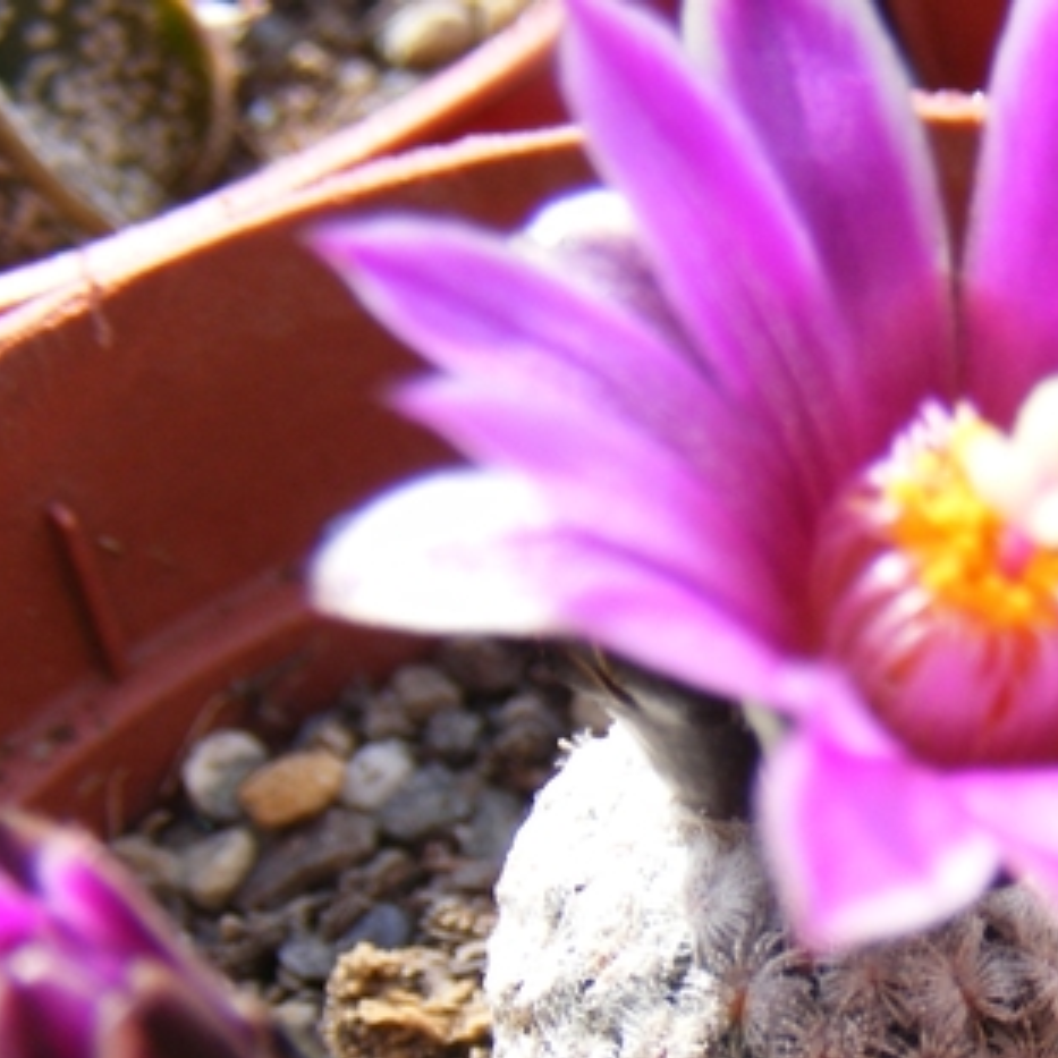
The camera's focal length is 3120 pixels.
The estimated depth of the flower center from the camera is 3 in.
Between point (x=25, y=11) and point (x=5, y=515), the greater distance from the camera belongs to point (x=25, y=11).
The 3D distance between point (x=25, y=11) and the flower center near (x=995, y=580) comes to 3 in.
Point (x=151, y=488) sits 5 in from the camera.
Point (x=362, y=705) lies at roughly 6 in from the camera.
